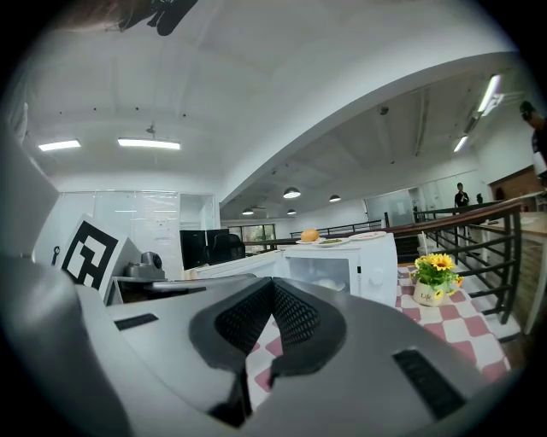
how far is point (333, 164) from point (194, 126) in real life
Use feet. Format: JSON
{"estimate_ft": 13.3}
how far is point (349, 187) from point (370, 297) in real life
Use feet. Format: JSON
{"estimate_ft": 17.6}
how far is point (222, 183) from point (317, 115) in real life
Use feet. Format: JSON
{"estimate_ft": 9.7}
